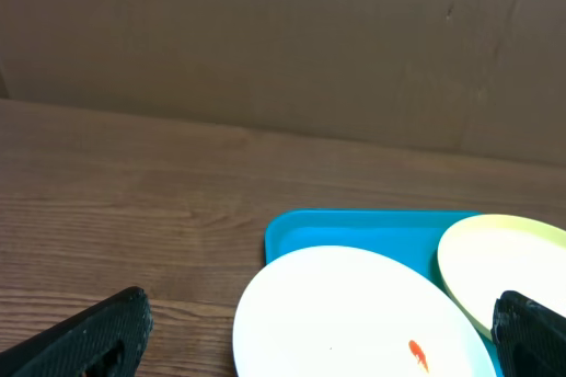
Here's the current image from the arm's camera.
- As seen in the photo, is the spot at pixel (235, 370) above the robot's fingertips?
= no
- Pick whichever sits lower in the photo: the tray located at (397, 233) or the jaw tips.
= the jaw tips
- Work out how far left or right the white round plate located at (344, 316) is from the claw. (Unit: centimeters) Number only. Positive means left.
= -1.9
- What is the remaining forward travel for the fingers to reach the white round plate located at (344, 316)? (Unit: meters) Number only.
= 0.135
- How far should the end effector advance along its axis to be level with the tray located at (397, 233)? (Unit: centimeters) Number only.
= 26.4
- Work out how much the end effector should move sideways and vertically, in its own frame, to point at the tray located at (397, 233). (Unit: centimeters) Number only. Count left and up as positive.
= -8.7, -15.9
